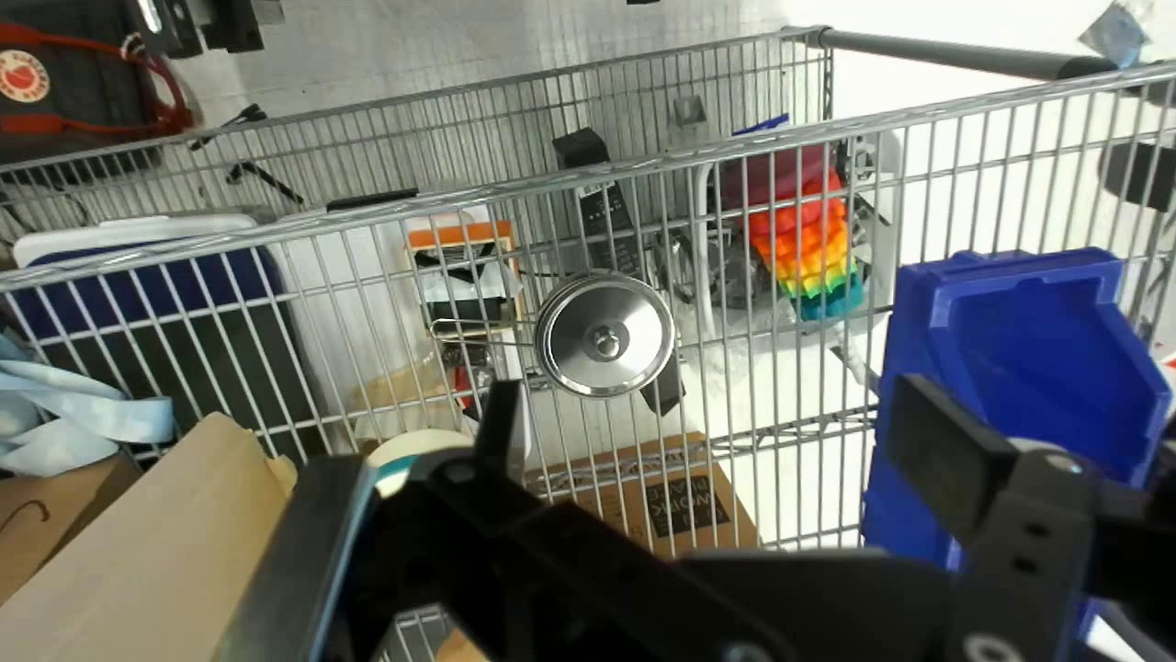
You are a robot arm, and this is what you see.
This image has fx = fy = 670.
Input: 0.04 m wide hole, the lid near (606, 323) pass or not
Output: No.
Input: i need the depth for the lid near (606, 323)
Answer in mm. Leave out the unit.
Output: 487
